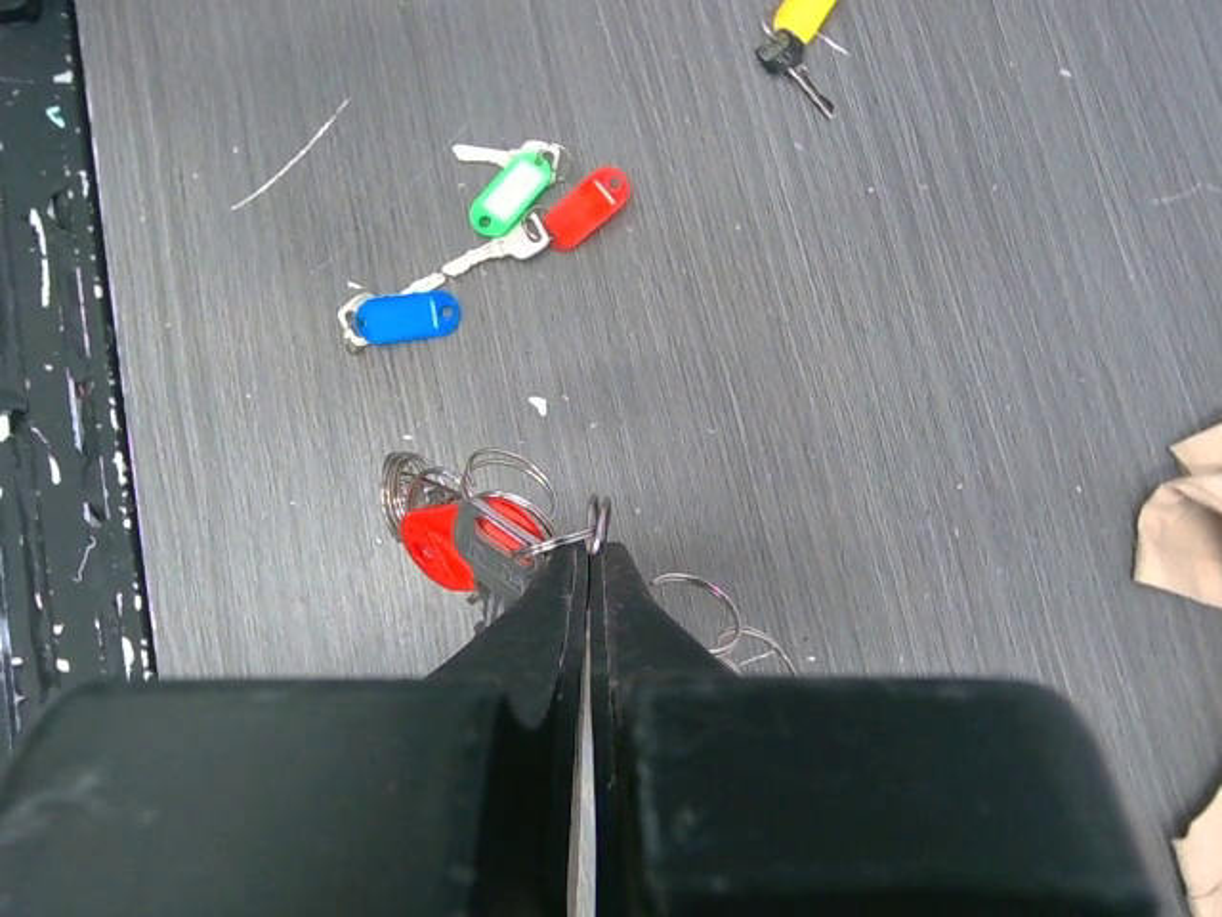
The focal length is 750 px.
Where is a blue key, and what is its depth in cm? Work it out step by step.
Pixel: (401, 316)
Edges: (345, 323), (458, 309)
Span in the image = sqrt((458 - 345)**2 + (323 - 309)**2) = 114 px
Physical span ~ 5.4 cm
Distance from the camera = focal length * physical span / span in the image = 750 * 5.4 / 114 = 35.5 cm
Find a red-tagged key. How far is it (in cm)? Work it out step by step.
Pixel: (600, 195)
Edges: (552, 236), (625, 175)
Span in the image = sqrt((625 - 552)**2 + (236 - 175)**2) = 95 px
Physical span ~ 4.6 cm
Distance from the camera = focal length * physical span / span in the image = 750 * 4.6 / 95 = 36.3 cm
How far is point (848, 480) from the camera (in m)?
0.35
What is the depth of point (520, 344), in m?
0.36
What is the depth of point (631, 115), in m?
0.38
